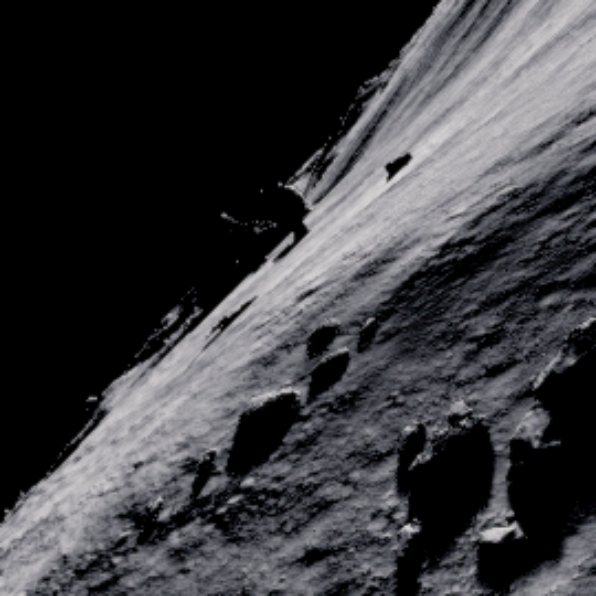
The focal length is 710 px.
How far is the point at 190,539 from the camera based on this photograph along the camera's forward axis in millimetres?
13971

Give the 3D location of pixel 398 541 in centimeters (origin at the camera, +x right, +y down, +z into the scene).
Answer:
(139, 336, 940)

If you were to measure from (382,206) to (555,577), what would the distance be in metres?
22.2

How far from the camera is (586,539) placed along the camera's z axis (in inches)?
288

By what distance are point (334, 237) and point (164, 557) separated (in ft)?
70.7

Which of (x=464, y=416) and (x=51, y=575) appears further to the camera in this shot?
(x=51, y=575)

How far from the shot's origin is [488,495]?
353 inches

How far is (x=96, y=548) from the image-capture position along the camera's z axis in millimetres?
17665

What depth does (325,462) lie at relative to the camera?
12.8 m

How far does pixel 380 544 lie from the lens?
9729 millimetres

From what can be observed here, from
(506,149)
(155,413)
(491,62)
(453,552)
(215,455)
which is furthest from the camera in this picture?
(491,62)

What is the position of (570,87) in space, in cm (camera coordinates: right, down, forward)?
(813, -618, 2097)

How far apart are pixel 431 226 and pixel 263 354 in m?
6.02

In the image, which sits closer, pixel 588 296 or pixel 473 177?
pixel 588 296

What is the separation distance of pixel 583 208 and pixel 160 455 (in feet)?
42.8

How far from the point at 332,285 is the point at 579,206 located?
29.2 ft

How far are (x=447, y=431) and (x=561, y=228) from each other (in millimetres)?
5490

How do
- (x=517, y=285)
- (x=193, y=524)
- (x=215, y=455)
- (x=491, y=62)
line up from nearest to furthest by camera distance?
(x=517, y=285) → (x=193, y=524) → (x=215, y=455) → (x=491, y=62)

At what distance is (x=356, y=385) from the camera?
14484mm

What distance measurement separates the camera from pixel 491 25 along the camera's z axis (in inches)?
2905

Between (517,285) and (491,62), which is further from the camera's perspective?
(491,62)

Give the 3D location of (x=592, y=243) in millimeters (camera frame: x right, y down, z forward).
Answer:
(5224, -920, 12268)

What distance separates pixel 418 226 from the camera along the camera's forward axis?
20093mm
